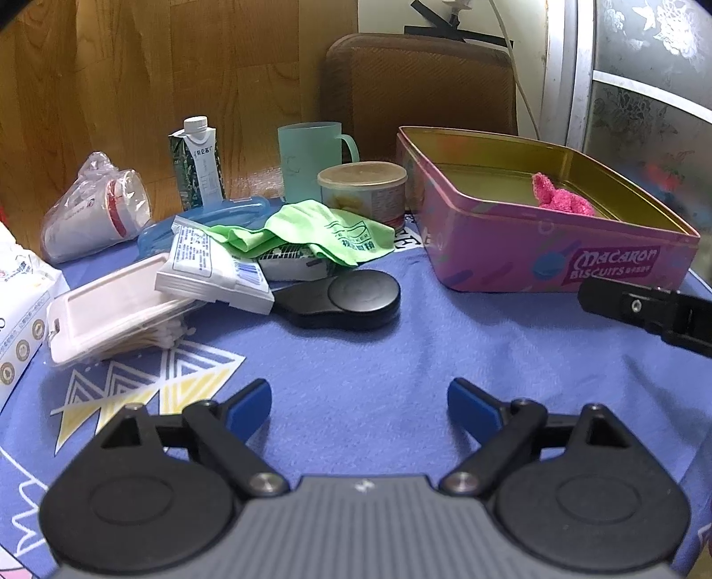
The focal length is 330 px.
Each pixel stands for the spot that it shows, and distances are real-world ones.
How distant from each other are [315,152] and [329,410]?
11.88 inches

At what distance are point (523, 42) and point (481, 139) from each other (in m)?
0.289

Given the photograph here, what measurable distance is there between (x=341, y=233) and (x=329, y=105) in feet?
0.902

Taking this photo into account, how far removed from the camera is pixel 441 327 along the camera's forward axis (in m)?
0.201

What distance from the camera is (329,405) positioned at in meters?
0.160

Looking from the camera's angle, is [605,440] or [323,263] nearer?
[605,440]

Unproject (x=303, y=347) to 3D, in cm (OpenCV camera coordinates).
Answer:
(-3.5, 2.4, 19.1)

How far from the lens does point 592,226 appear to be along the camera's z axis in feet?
0.620

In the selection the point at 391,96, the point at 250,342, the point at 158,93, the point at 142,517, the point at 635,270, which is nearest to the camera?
the point at 142,517

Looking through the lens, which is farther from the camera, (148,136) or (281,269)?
(148,136)

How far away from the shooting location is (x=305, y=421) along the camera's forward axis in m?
0.153

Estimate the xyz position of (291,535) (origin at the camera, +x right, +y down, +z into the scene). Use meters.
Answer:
(-0.012, 0.037, 0.043)

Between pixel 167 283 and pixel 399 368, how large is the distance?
143mm

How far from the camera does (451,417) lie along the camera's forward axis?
153 mm

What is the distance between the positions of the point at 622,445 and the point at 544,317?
161 millimetres

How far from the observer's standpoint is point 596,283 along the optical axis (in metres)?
0.126

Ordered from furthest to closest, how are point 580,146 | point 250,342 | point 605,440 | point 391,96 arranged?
point 580,146
point 391,96
point 250,342
point 605,440

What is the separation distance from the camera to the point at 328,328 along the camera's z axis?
20.3cm

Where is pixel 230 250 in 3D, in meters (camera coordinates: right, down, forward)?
(-0.099, -0.041, 0.231)

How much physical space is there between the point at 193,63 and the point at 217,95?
6.3 cm

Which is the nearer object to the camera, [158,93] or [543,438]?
[543,438]

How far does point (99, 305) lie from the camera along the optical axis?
0.158 meters

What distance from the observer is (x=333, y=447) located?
141mm
